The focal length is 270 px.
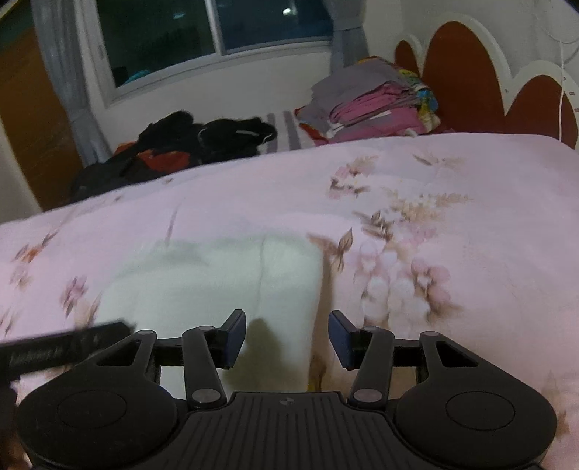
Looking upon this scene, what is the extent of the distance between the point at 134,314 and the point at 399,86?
130.7 centimetres

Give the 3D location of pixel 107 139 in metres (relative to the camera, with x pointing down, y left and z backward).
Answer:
(-0.739, 1.357, -1.660)

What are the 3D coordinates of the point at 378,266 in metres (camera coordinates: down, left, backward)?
(0.029, -0.084, -0.249)

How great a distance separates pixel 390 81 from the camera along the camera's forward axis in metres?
1.07

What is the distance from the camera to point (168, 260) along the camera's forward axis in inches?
9.42

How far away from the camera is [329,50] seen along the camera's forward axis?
4.988 ft

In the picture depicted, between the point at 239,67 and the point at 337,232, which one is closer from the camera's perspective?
the point at 337,232

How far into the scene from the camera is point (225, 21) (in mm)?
1368

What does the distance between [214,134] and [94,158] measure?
46.66 inches

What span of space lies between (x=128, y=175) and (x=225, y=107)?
0.93 metres

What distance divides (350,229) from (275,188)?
0.421ft

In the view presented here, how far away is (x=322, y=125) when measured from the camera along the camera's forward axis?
127.4 cm

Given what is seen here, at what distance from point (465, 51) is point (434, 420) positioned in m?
1.34

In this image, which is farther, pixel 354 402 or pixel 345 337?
pixel 345 337

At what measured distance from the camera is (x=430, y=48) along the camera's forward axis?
103.8 centimetres

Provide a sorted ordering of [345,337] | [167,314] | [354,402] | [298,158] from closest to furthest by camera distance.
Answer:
1. [354,402]
2. [345,337]
3. [167,314]
4. [298,158]

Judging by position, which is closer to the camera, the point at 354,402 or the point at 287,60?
the point at 354,402

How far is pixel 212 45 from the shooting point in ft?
4.80

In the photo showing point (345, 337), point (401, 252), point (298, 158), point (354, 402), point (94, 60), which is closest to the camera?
point (354, 402)

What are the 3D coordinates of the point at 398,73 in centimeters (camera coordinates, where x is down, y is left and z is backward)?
(-79.2, -52.6, -109.9)

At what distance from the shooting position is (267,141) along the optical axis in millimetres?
1253

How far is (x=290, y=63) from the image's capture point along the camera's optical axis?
1.55 metres

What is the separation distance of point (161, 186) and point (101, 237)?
0.14 meters
